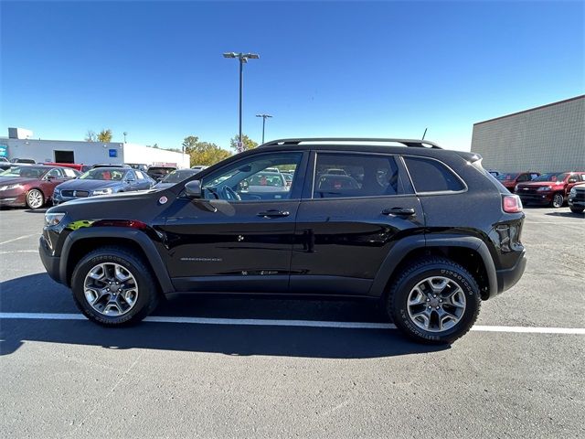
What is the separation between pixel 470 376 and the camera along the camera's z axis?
98.7 inches

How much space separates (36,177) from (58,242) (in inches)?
432

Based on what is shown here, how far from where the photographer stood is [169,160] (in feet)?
209

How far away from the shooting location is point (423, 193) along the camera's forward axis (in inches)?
113

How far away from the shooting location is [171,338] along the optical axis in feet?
9.78

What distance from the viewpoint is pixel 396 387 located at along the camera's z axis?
237cm

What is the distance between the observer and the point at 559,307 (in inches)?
146

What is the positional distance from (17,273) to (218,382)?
3.98 meters

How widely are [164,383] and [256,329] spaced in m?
0.99

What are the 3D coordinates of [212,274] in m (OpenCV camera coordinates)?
(-0.76, 0.52, 2.98)

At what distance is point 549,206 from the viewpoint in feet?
49.9

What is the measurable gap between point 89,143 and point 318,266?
47902 millimetres

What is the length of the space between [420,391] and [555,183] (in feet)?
56.2

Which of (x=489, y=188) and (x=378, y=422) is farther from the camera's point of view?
(x=489, y=188)

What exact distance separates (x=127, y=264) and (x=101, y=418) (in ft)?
4.38

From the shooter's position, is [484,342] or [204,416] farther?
[484,342]

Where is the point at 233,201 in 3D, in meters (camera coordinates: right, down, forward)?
(-0.56, -0.17, 3.00)

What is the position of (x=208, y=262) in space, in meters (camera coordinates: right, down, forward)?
(-0.79, 0.40, 2.96)

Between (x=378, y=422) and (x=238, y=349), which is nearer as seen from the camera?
(x=378, y=422)

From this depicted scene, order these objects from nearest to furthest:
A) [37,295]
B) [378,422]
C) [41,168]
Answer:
[378,422]
[37,295]
[41,168]

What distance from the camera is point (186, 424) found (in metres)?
2.00

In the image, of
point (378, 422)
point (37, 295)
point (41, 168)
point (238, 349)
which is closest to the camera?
point (378, 422)

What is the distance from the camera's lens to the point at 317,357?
2.73 m
